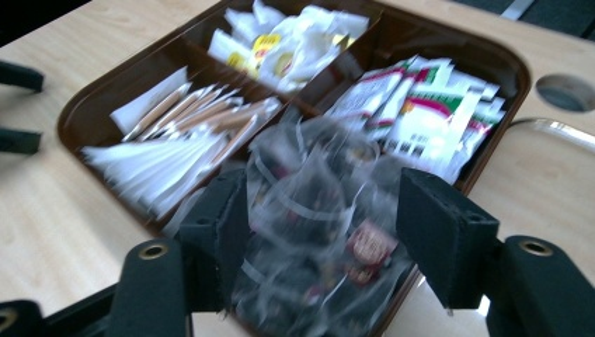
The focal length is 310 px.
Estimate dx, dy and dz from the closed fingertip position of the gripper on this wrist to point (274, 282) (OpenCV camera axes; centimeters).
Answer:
(-2.0, 5.0, 3.9)

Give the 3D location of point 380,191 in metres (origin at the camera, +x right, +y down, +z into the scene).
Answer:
(0.048, 0.013, 0.174)

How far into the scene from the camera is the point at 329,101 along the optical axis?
26.3 centimetres

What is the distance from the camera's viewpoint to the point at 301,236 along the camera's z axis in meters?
0.163

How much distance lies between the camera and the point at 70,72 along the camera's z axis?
0.340m

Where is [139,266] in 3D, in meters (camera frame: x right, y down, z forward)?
(-0.031, 0.020, 0.061)

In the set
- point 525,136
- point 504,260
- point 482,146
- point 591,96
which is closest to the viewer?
point 504,260

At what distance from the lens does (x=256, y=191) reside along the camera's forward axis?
185 millimetres

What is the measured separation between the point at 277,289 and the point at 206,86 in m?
0.200

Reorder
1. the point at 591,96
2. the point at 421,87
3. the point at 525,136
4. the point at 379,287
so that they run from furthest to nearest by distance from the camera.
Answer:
the point at 591,96 > the point at 525,136 > the point at 421,87 > the point at 379,287

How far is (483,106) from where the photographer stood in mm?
215

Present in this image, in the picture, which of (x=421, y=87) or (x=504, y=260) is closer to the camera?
(x=504, y=260)

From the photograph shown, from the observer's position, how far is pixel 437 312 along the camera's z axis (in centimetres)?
18.6

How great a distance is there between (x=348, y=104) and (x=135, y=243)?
0.189 m

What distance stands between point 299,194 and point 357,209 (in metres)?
0.033

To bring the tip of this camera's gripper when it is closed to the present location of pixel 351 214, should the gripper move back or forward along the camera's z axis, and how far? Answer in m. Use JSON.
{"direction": "forward", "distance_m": 0.054}

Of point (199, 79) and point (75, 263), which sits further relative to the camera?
point (199, 79)

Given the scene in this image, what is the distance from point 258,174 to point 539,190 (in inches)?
8.09

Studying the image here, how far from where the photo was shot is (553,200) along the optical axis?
218mm

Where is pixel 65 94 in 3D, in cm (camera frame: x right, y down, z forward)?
(-24.6, -7.8, 32.1)

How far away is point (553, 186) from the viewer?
224mm

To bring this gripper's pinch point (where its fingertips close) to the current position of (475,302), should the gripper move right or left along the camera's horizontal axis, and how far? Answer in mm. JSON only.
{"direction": "right", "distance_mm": 35}

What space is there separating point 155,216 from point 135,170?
0.035 metres

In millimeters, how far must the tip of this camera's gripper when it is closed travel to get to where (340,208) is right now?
59

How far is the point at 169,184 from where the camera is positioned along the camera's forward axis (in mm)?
187

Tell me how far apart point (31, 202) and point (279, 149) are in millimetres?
219

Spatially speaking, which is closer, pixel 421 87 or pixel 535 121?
pixel 421 87
